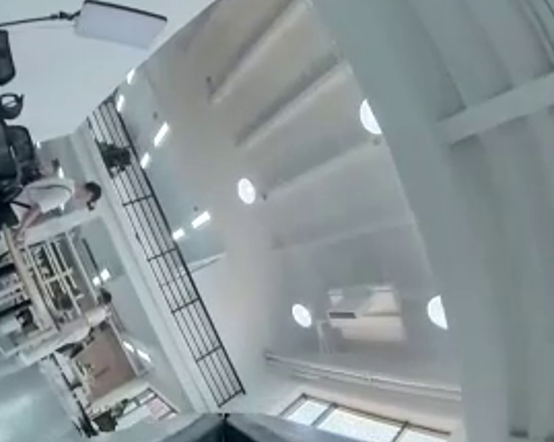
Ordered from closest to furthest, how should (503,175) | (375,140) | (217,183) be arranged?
(503,175), (375,140), (217,183)

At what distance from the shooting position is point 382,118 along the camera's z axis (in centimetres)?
151.7

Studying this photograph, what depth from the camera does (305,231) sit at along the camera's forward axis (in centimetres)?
736.4

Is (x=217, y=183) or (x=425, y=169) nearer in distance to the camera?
(x=425, y=169)

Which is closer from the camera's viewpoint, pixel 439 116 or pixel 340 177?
pixel 439 116

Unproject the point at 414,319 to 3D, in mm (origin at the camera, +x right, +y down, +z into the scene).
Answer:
(2737, 1856, 5819)

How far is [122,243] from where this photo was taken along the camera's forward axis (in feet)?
20.255

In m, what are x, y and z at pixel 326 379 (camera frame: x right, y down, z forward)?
(1.261, 3.701, 6.867)

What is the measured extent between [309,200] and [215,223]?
7.807 ft

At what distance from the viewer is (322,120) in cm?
630.1

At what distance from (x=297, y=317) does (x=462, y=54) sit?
24.565ft

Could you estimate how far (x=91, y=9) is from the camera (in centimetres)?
116.7

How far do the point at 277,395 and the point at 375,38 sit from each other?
24.830 ft

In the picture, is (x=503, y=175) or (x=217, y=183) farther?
(x=217, y=183)

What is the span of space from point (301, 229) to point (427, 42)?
19.902 feet

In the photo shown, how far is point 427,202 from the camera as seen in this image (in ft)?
4.918

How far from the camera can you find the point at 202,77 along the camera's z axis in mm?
7922

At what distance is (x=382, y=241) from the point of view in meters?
6.025

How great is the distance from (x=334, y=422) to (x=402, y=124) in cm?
662.6

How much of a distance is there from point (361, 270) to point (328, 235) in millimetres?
1050

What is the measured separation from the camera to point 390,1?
142.6 cm

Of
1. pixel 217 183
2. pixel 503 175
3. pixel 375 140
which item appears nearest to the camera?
pixel 503 175

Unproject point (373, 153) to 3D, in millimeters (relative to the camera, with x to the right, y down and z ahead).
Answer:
(1754, -1237, 5701)
